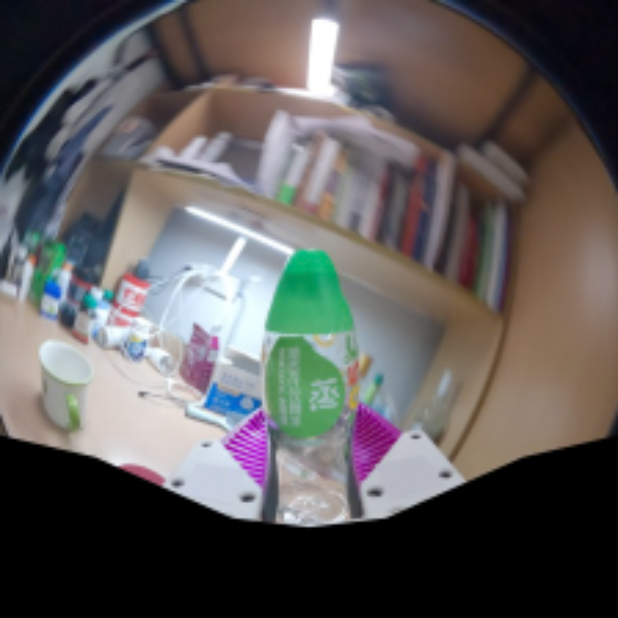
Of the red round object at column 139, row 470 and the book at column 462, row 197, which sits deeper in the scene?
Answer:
the book
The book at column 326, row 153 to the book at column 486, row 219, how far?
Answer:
approx. 17.3 in
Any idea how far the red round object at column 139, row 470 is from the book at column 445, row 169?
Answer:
approx. 30.8 in
